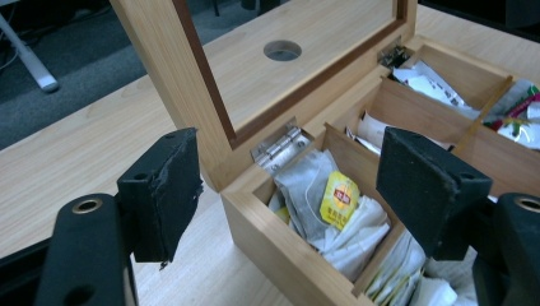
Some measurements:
Tell me how far into the scene the yellow tag at [339, 199] sits, measured from the camera. [cm]
Answer: 16.9
Guess how far pixel [212, 83] is from the lens. [cm]
Answer: 12.6
Need to know the nearer one: pixel [120, 276] or pixel [96, 31].
Answer: pixel [120, 276]
